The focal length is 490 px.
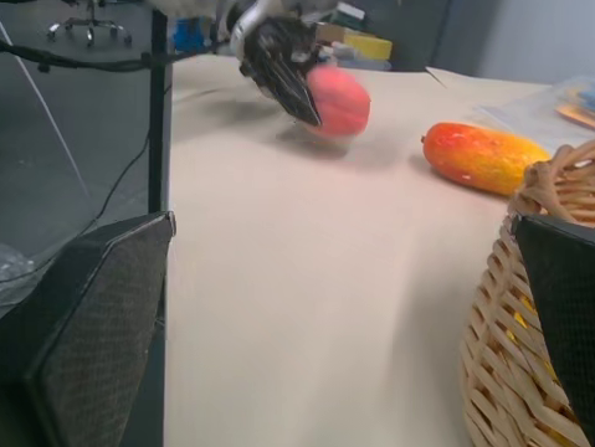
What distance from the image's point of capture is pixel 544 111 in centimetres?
64.7

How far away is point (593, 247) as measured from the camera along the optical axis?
0.07m

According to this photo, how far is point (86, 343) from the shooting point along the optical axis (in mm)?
63

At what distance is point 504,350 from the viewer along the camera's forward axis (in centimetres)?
18.0

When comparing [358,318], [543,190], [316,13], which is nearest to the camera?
[543,190]

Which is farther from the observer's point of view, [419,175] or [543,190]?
[419,175]

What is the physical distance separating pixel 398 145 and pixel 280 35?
15.4 cm

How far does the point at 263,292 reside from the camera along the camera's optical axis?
261 mm

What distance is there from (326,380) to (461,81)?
2.051ft

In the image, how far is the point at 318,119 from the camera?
38.8cm

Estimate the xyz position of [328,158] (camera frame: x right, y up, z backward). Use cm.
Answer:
(2.7, 5.6, -41.1)

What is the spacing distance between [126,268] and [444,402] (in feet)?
0.59

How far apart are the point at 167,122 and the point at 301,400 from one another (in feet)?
1.01

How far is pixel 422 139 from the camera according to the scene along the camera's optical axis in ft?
1.37

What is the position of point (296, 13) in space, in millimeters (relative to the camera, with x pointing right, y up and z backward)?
(0, 165, -375)

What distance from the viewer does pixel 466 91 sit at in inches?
26.54

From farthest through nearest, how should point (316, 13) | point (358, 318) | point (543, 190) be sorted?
point (316, 13) → point (358, 318) → point (543, 190)

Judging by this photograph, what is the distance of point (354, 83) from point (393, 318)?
21.4cm

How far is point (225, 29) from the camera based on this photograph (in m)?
0.43

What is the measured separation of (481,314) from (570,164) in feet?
0.26

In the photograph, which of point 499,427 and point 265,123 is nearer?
point 499,427

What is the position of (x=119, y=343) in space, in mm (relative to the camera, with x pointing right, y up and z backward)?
(-26, -17, -73)

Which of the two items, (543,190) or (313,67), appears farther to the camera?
(313,67)
